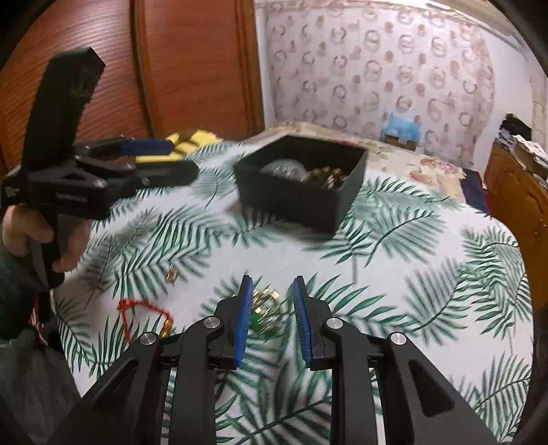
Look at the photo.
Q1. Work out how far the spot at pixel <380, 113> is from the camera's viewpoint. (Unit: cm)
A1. The spot at pixel <380, 113> sits about 157.1 centimeters away.

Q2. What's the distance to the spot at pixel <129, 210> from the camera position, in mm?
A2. Maybe 291 millimeters.

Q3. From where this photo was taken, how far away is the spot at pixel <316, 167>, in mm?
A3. 296 millimeters from the camera.

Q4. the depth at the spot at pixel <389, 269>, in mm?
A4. The depth is 172 millimeters.

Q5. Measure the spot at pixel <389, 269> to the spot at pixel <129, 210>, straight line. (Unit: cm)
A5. Roughly 37.2 centimeters.

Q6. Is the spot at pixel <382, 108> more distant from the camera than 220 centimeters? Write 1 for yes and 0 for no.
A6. 0

